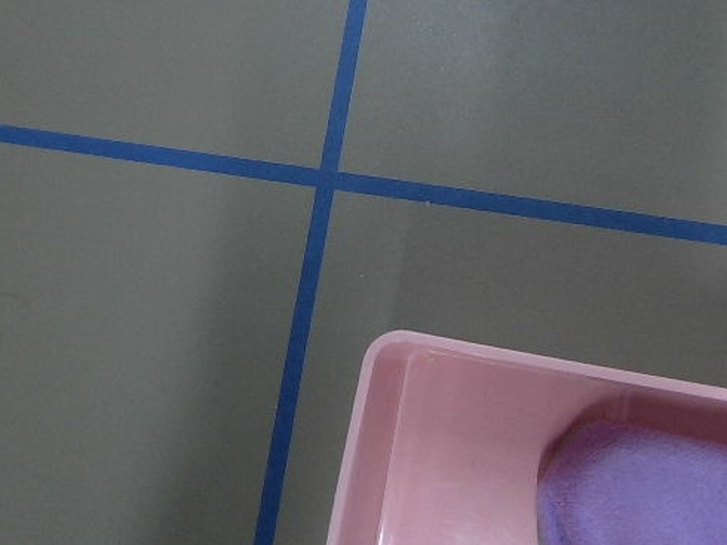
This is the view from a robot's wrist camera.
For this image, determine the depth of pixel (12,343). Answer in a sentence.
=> The estimated depth of pixel (12,343) from the camera is 391 millimetres.
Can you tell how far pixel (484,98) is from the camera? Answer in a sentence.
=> Pixel (484,98) has a depth from the camera of 365 millimetres.
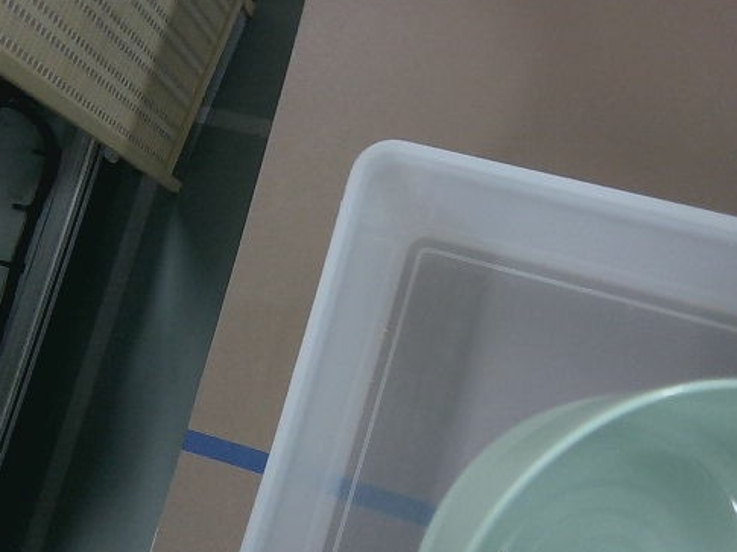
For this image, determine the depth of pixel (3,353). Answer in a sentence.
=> The estimated depth of pixel (3,353) from the camera is 1202 millimetres.
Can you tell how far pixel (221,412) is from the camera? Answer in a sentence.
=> Pixel (221,412) has a depth from the camera of 342 millimetres.
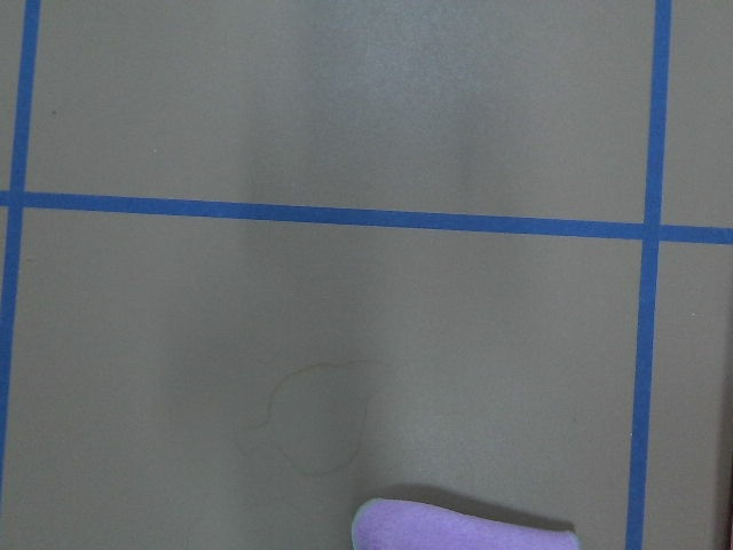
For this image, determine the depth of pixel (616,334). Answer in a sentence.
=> The estimated depth of pixel (616,334) from the camera is 322 millimetres.
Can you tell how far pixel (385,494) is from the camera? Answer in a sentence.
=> Pixel (385,494) has a depth from the camera of 325 millimetres.
